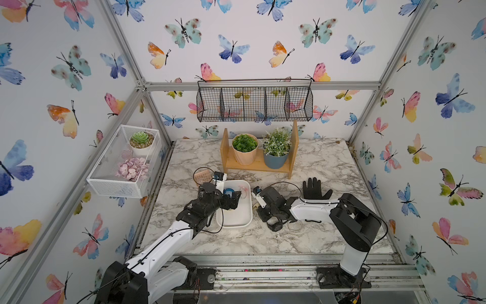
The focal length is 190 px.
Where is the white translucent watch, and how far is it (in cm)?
(294, 227), 89.0 cm
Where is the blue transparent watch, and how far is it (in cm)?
(227, 191), 99.2 cm
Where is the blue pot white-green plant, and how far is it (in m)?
(277, 141), 0.895 m
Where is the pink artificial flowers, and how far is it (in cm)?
(132, 169), 63.1 cm
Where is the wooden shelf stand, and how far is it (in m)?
(228, 164), 1.024 m
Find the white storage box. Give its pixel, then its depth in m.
(241, 216), 0.942 m
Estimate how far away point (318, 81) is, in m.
0.965
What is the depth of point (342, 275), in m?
0.655
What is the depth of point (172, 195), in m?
0.992
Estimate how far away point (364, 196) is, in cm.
98.9
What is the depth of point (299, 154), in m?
1.172
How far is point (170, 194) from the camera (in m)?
1.005
